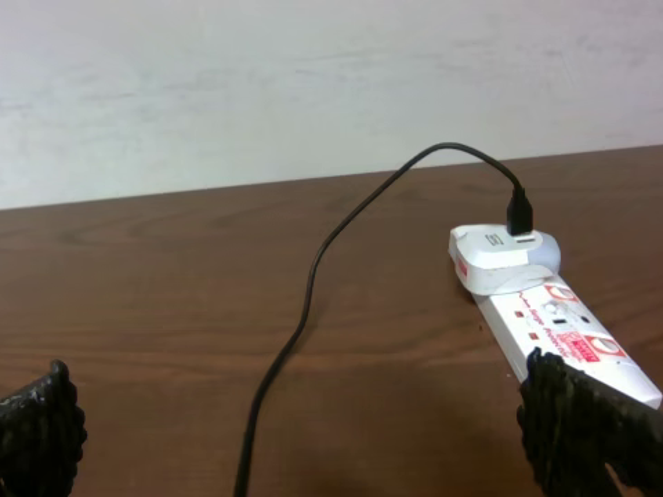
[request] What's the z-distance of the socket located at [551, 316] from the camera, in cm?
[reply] 31.1cm
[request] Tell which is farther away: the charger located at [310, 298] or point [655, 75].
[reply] point [655, 75]
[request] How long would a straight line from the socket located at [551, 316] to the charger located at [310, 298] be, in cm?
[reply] 18.0cm
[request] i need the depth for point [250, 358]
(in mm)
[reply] 335mm
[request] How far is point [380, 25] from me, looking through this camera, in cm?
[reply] 52.3cm
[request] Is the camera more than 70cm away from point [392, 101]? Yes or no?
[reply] no
